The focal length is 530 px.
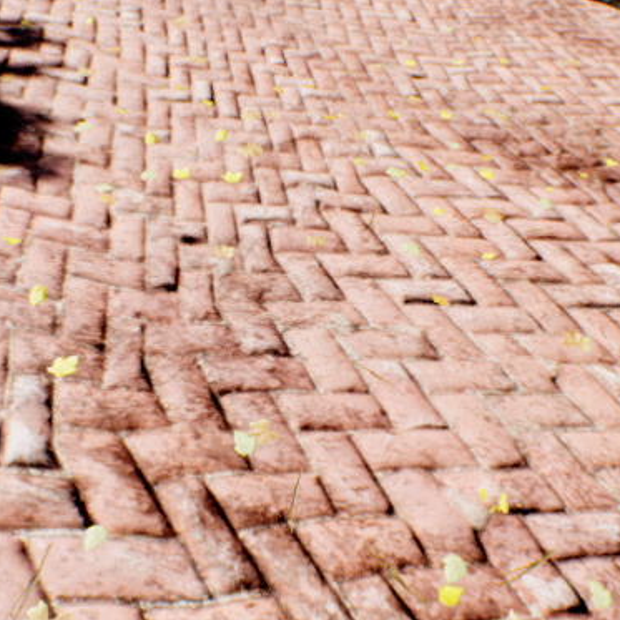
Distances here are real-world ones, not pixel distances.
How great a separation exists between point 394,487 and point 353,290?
0.93 meters

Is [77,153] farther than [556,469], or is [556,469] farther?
[77,153]

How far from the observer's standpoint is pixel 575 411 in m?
2.23

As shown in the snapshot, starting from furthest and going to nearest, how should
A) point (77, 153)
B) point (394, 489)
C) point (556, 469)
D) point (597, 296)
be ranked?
point (77, 153), point (597, 296), point (556, 469), point (394, 489)

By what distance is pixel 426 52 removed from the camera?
14.5ft

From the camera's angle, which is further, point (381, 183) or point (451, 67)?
point (451, 67)

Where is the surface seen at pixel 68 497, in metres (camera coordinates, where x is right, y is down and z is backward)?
(-0.77, 0.60, -1.68)

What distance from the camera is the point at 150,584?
1.56 m

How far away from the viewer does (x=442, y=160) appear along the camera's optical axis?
332cm

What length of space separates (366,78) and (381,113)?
0.53m

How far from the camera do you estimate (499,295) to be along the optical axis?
2608 mm

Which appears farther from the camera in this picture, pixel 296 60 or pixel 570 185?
pixel 296 60

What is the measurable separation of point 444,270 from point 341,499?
1312mm

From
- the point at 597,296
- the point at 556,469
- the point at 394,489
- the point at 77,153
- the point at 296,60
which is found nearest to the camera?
the point at 394,489

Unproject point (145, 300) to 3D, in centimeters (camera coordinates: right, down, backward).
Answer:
(-71, -4, -227)

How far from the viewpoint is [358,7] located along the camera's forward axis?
504 cm

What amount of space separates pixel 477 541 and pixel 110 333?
156 centimetres

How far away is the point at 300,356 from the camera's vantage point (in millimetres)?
2185

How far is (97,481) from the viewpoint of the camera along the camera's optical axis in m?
1.73

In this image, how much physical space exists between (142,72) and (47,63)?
663 mm

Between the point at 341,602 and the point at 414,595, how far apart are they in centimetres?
23

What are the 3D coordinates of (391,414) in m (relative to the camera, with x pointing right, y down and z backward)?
(0.31, 0.40, -2.08)

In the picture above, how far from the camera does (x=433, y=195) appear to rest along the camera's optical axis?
3060mm
